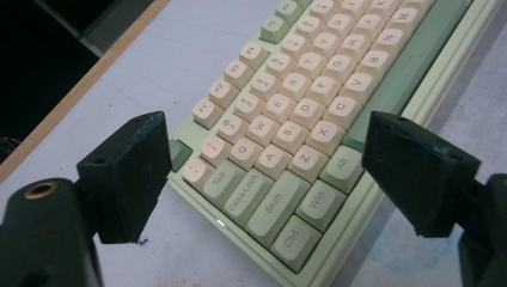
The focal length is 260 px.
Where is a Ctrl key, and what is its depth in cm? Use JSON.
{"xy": [298, 238], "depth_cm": 12.7}
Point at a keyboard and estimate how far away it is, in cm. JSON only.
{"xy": [342, 59], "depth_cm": 16.7}
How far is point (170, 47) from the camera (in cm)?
32.2
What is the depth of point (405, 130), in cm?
8.1
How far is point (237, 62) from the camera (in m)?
0.194
